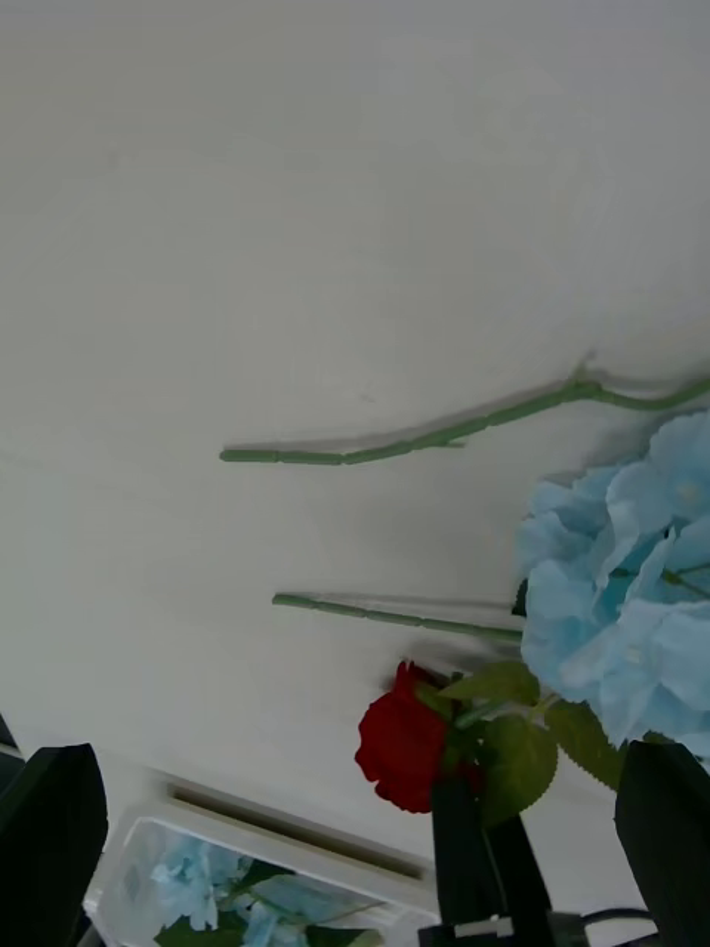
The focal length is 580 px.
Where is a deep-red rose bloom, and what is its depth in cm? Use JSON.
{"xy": [400, 745], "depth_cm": 32.7}
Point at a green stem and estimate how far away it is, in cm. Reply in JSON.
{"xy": [576, 389], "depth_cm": 21.7}
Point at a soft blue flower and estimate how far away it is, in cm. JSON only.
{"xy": [592, 560], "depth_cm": 21.6}
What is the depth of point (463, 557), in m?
0.292
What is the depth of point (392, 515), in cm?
28.5
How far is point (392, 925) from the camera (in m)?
0.733
